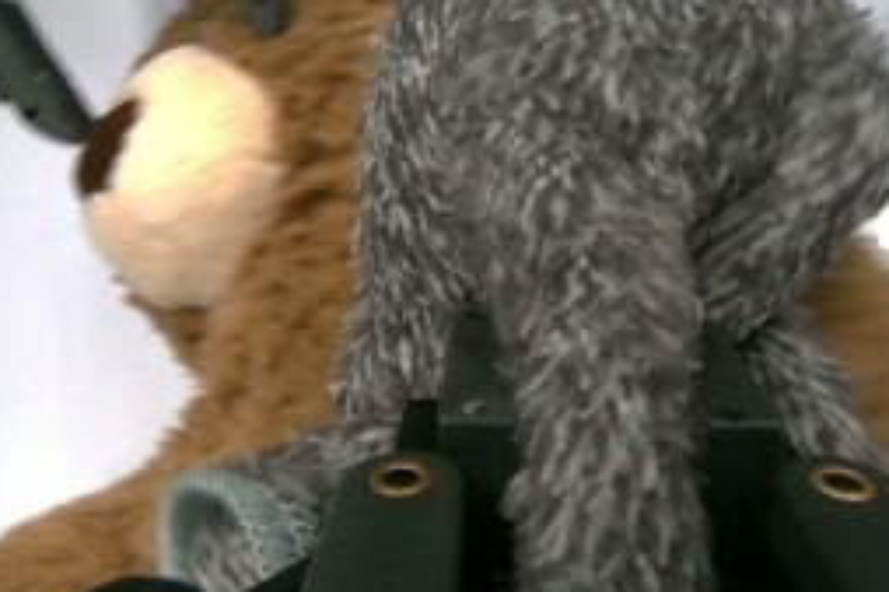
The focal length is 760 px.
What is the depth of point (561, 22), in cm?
8.9
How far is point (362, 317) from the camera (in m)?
0.11
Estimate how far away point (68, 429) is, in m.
0.24
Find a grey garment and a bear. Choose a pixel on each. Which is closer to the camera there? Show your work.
Grey garment: at (635, 232), depth ≈ 8.1 cm
Bear: at (232, 197), depth ≈ 17.7 cm
Compare the depths: 8.1 < 17.7
Answer: grey garment
